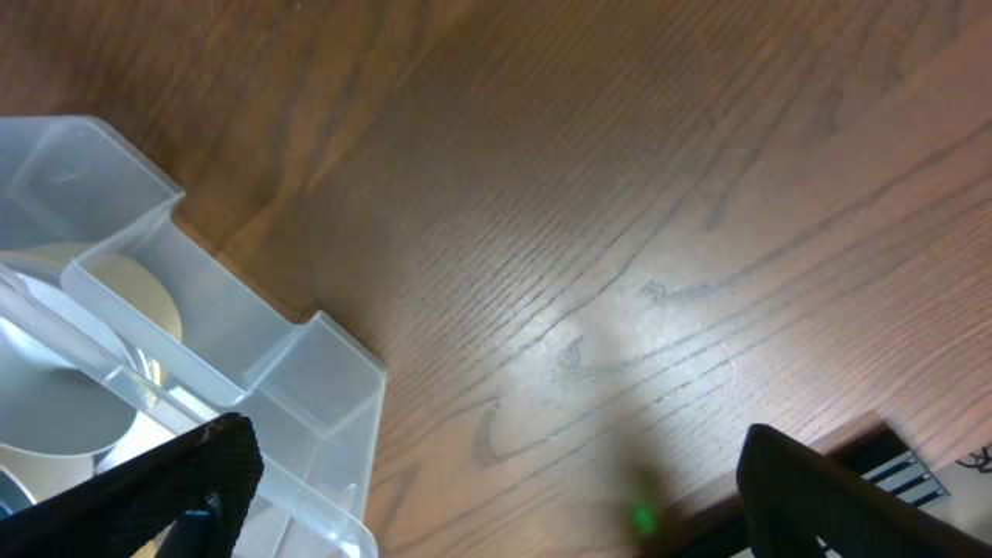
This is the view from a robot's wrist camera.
> Robot, is the container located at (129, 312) under 100 millimetres from your finger tips? Yes or no?
No
